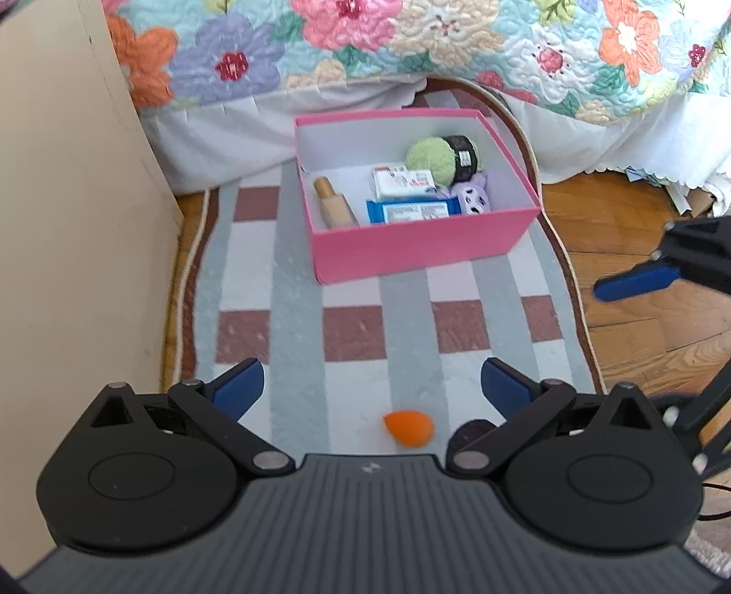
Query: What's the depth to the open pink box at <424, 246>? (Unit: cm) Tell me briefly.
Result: 39.4 centimetres or so.
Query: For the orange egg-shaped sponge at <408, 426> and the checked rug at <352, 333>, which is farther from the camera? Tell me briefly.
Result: the checked rug
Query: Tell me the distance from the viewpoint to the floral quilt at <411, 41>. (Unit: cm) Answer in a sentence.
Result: I'd estimate 38.5 centimetres.
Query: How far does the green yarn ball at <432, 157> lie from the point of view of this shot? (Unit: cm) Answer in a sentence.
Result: It's 45.0 centimetres away.
